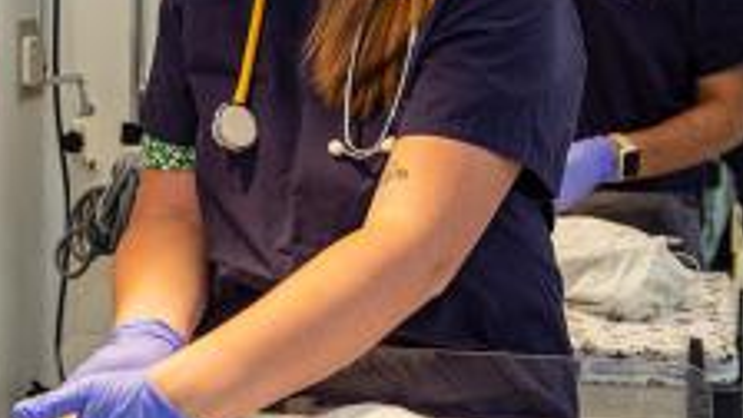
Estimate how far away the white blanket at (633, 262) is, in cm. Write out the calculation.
Edge pixels: (554, 253), (695, 288)
True size ≈ 21.5 cm
Size in the image = √((695 − 554)² + (288 − 253)²) = 145 px
Focal length ≈ 1510 px
Distance = focal length × true size ÷ size in the image = 1510 × 21.5 ÷ 145 = 223.9 cm
